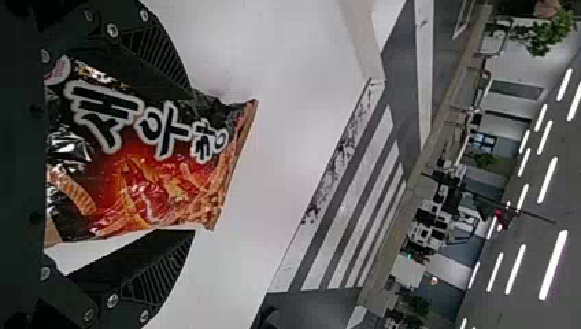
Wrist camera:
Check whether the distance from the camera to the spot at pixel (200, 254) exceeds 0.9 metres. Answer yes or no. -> no
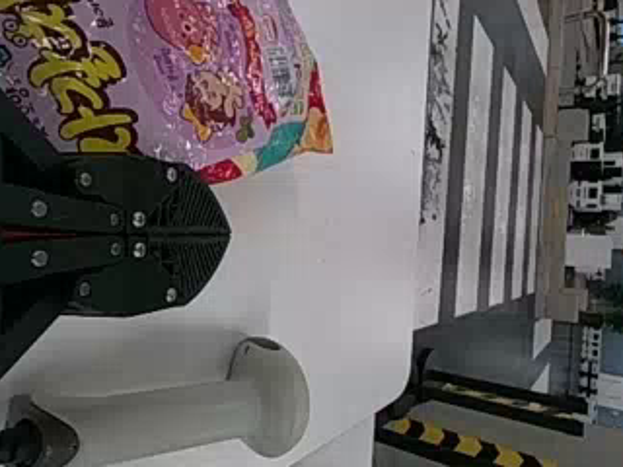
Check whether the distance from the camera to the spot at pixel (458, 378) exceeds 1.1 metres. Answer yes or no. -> yes
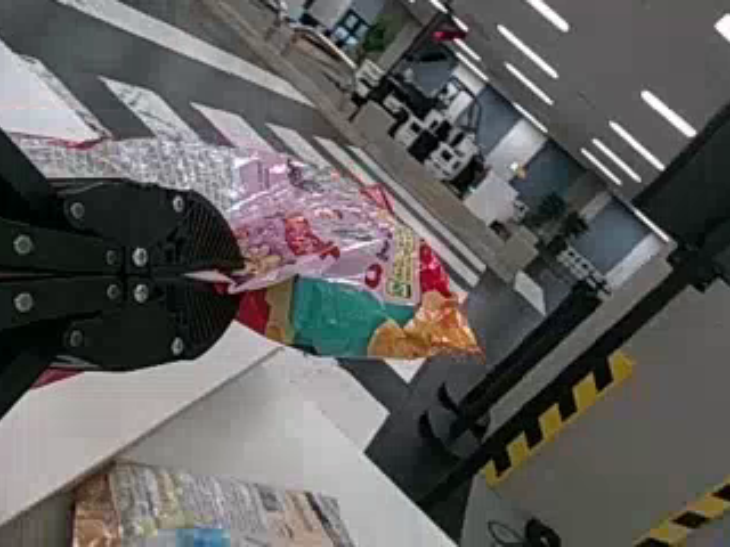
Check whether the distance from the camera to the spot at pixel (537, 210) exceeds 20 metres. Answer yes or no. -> no
